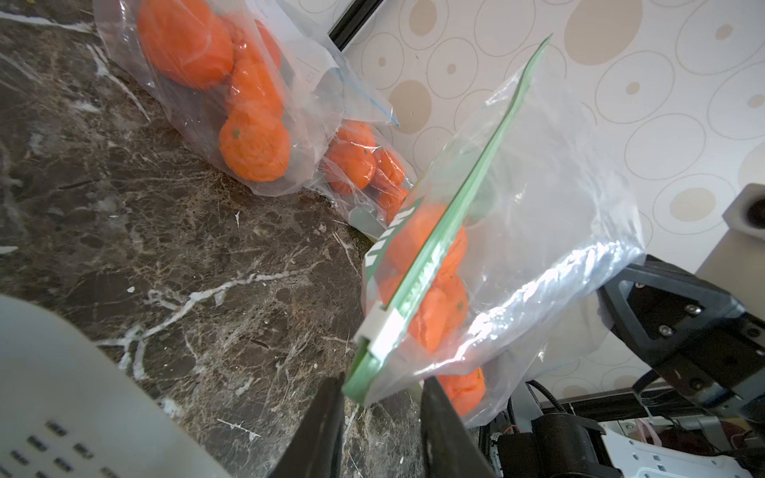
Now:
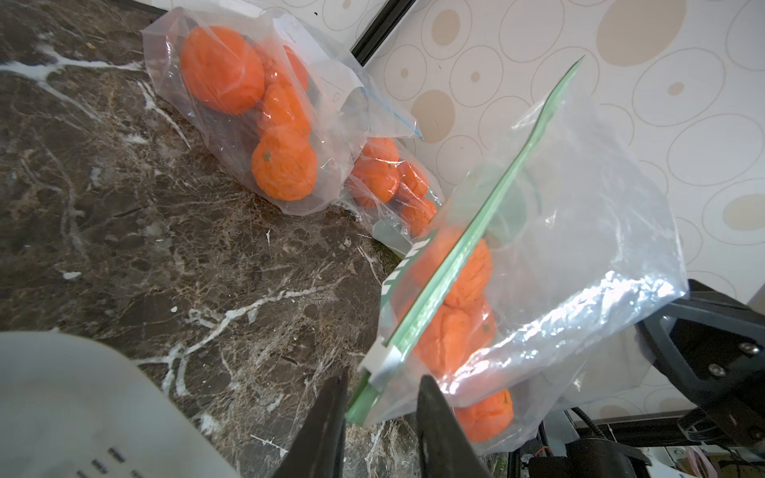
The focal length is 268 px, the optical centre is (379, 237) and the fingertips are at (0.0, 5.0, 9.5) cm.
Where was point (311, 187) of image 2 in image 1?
[283, 167]
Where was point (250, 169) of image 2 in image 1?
[217, 147]
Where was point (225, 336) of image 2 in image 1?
[189, 318]
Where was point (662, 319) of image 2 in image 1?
[620, 284]
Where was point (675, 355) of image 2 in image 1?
[631, 318]
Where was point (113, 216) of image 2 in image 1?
[57, 188]
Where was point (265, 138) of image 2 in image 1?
[233, 113]
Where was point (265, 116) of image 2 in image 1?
[234, 90]
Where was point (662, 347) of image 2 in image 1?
[620, 310]
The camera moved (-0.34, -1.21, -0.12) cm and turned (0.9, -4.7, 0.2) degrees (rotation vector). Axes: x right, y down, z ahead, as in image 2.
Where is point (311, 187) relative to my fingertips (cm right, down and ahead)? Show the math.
Match in image 1: (283, 167)
Lens distortion: small, but non-square pixels can throw off triangulation
Estimated depth ≈ 27.5 cm
Right of the camera ≈ -7.0 cm
Down from the camera ≈ -4.9 cm
Offset = (right, down, depth) - fingertips = (-7.0, -4.9, 27.5) - (0.0, 5.0, 9.5) = (-7.0, -9.9, 18.0) cm
Between the fingers? no
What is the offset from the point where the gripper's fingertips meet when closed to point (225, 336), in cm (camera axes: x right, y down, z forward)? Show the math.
Match in image 1: (189, 318)
Lens distortion: small, but non-square pixels can throw off triangulation
Estimated depth ≈ 20.8 cm
Right of the camera ≈ -12.0 cm
Down from the camera ≈ 7.2 cm
Offset = (right, down, depth) - fingertips = (-12.0, 7.2, 20.8) - (0.0, 5.0, 9.5) = (-12.0, 2.2, 11.3) cm
Between the fingers? no
